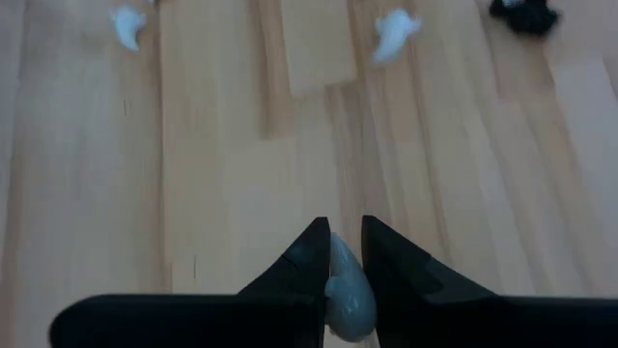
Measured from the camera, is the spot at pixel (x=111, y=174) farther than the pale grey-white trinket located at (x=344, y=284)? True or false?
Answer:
true
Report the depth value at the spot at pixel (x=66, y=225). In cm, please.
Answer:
22 centimetres
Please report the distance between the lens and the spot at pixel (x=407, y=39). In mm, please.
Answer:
184 millimetres
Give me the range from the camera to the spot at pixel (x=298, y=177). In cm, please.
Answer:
18 centimetres
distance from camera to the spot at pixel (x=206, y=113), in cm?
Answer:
21 centimetres
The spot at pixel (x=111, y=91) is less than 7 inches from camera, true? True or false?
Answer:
false
